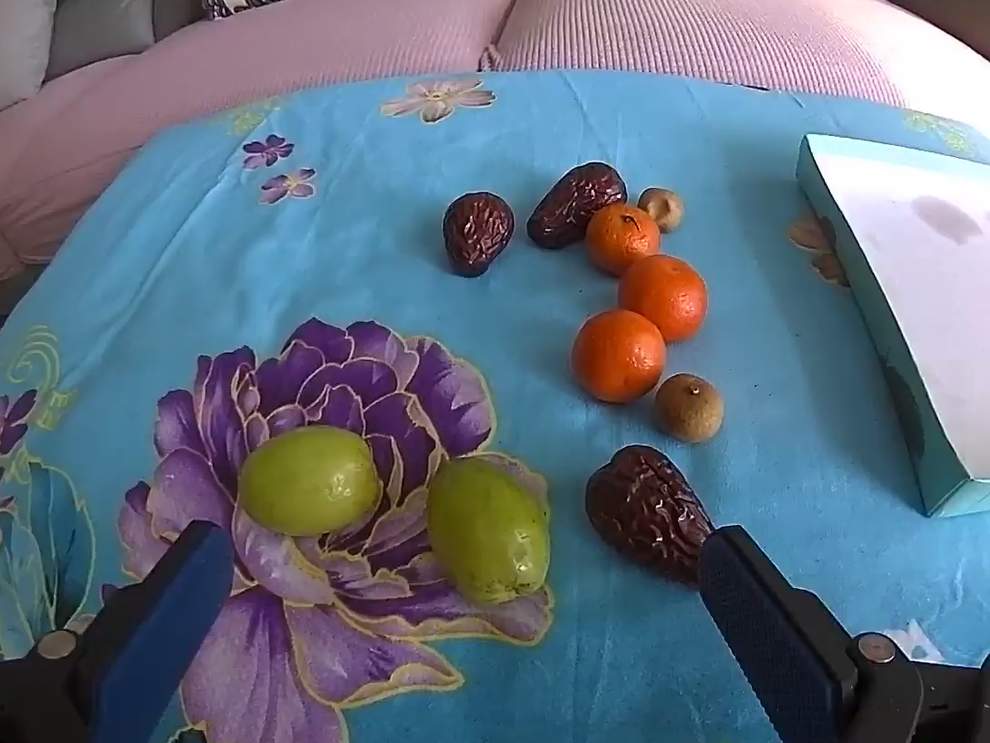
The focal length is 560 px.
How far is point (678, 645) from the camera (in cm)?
15.1
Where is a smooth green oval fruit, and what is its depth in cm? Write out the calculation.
Position in the image: (312, 477)
Edge pixels: (289, 430), (323, 533)
Size in the image = √((323 - 289)² + (533 - 430)²) = 108 px
Real size ≈ 3.8 cm
Depth = focal length · real size / size in the image = 560 · 3.8 / 108 = 19.7 cm
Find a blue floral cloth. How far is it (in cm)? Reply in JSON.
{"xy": [362, 733], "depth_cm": 14.6}
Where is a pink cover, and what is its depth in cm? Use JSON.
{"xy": [753, 33], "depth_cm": 44.4}
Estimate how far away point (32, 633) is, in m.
0.169
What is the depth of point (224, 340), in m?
0.263
